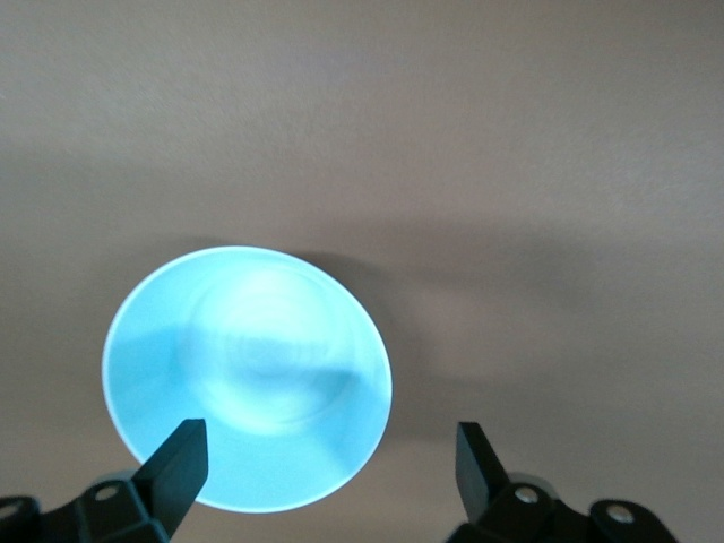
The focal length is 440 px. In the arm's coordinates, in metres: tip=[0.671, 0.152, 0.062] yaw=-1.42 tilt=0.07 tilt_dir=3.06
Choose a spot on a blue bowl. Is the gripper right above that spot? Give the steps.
Blue bowl: pixel (247, 379)
Going straight down, the gripper lands at: (343, 372)
Gap right in the image ≈ -0.049 m
Gap up in the image ≈ -0.005 m
Image right, in the arm's axes = (cos(yaw), sin(yaw)) = (cos(-1.42), sin(-1.42)) = (0.150, -0.989)
Image up, in the arm's axes = (-sin(yaw), cos(yaw)) = (0.989, 0.150)
Move = gap right · image right + gap up · image up = -0.049 · (0.150, -0.989) + (-0.005) · (0.989, 0.150) = (-0.012, 0.048) m
Target = tip + move = (0.671, 0.152) + (-0.012, 0.048) = (0.659, 0.200) m
Length of the move = √((-0.012)² + 0.048²) = 0.049 m
Lined up (within 0.02 m)? 0.049 ≥ 0.02, so no
